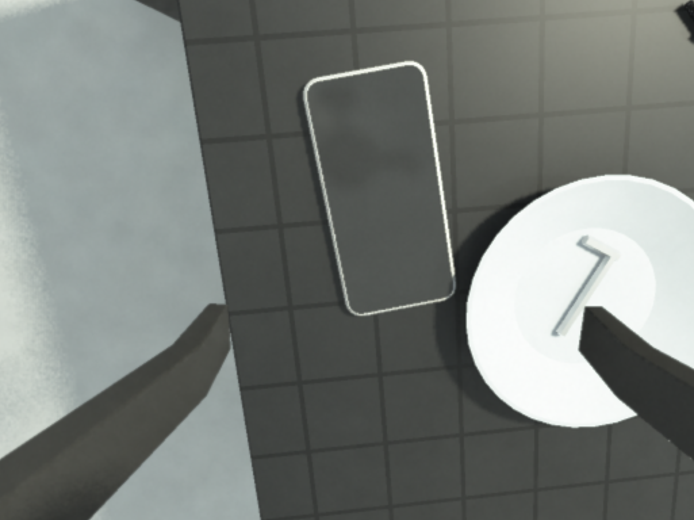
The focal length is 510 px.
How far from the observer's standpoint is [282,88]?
311 mm

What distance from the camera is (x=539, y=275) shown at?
0.35m

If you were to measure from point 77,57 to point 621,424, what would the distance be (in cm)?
93.3

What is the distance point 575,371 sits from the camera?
36.7 cm

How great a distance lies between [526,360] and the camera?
0.36m

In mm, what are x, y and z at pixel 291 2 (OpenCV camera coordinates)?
(-33, -152, 296)

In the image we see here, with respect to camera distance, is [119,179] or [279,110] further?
[119,179]

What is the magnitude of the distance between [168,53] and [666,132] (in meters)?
0.79

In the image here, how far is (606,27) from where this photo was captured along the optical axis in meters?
0.30

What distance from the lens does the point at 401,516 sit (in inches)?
16.12

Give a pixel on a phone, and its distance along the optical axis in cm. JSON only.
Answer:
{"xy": [382, 186], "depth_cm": 32.2}

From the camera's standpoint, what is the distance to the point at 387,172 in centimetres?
31.9

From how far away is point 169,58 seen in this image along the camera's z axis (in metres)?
0.86

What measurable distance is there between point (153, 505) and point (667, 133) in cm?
118.6

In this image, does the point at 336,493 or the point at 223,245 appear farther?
the point at 336,493

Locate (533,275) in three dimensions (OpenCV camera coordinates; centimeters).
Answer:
(12.9, 1.1, 34.6)

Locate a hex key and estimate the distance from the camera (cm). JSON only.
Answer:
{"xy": [593, 282], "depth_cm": 34.2}

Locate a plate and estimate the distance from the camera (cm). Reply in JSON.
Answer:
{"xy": [556, 267], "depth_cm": 34.5}

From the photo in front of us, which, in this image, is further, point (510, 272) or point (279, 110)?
point (510, 272)

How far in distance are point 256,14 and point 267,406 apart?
26.3 cm
